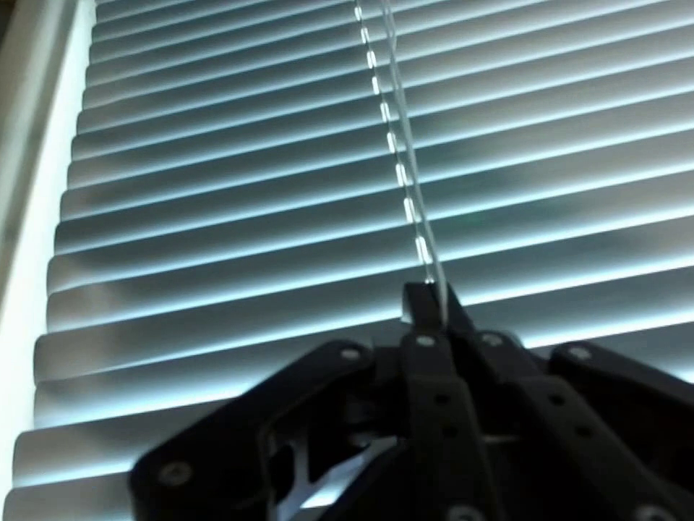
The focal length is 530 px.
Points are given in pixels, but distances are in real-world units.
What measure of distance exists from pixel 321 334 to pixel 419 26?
0.220 m

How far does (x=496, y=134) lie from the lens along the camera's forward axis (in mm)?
279

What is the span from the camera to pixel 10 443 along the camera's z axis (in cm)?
23.4

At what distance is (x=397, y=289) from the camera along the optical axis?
240mm

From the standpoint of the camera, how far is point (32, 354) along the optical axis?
260 mm

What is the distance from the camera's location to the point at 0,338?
251 mm

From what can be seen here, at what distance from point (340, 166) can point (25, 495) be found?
0.213 meters

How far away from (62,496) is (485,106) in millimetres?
278

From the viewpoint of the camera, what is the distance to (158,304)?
10.20 inches

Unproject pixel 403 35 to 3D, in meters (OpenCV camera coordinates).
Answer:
(0.036, -0.143, 0.340)

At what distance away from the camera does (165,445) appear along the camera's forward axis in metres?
0.091

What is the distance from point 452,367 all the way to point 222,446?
51 mm

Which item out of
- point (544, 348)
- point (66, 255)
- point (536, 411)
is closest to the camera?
point (536, 411)

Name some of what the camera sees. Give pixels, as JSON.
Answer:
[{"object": "white rope", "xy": [409, 142]}]

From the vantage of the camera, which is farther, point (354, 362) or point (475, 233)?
point (475, 233)

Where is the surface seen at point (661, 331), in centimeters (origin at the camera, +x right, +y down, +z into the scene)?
(12.2, 2.8, 21.1)

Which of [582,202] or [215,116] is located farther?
[215,116]

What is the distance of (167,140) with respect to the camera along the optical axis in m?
0.327
